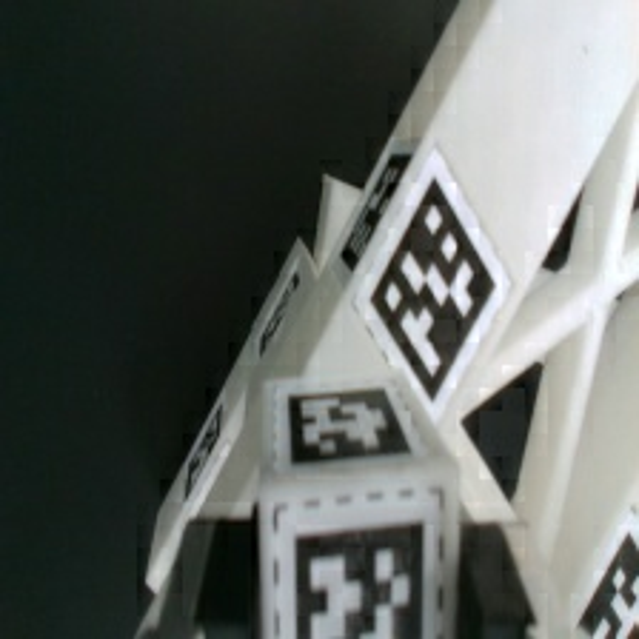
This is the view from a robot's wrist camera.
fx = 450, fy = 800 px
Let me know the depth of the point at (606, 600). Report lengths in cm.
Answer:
11.1cm
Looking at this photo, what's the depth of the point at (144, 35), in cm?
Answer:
17.7cm
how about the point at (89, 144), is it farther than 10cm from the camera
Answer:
yes
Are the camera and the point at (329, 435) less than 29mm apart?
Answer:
no
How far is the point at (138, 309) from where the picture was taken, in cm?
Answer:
18.9cm
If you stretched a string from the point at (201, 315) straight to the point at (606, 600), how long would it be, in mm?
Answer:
151mm
